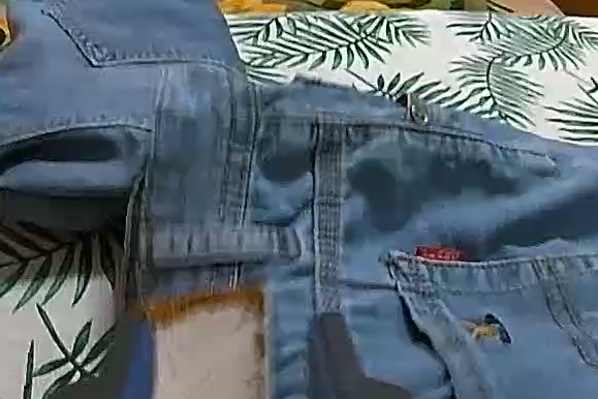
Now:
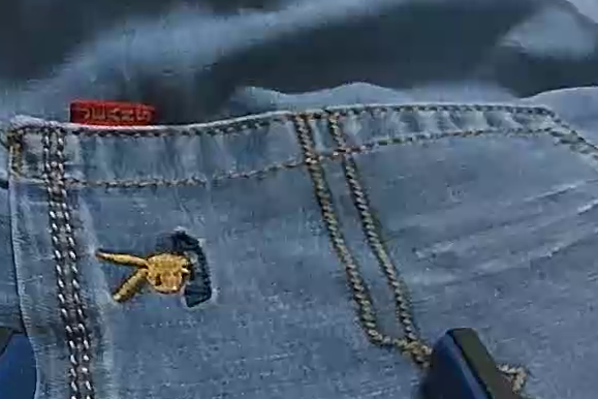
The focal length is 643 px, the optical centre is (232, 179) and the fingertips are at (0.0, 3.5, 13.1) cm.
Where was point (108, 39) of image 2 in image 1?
[431, 209]
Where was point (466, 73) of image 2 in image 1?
out of view
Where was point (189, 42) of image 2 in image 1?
[473, 213]
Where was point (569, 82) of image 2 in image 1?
out of view
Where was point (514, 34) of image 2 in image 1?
out of view
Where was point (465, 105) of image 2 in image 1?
out of view
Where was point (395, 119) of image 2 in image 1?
[579, 262]
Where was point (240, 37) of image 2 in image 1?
[498, 211]
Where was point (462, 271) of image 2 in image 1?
out of view
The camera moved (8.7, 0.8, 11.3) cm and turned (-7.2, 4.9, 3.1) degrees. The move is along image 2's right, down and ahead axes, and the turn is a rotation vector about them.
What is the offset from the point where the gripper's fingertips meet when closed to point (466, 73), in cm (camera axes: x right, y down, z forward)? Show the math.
In image 1: out of view, so can't triangulate
Depth by eye ≈ 16.4 cm
Right of the camera ≈ 6.3 cm
Down from the camera ≈ -2.8 cm
From the fingertips = (right, down, depth) - fingertips = (6.3, -2.8, 16.4) - (0.0, 3.5, 13.1) = (6.3, -6.3, 3.3) cm
Is that point where the fingertips would close? no
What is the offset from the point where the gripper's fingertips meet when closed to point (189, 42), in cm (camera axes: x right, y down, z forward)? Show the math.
In image 1: (473, 213)
Lens distortion: too large to triangulate
Depth by eye ≈ 14.2 cm
Right of the camera = (x - centre x) * depth / focal length = (189 - 232) * 14.2 / 643 = -0.9 cm
Down from the camera = (y - centre y) * depth / focal length = (42 - 179) * 14.2 / 643 = -3.0 cm
From the fingertips = (right, down, depth) - fingertips = (-0.9, -3.0, 14.2) - (0.0, 3.5, 13.1) = (-0.9, -6.5, 1.1) cm
Is that point where the fingertips would close? no
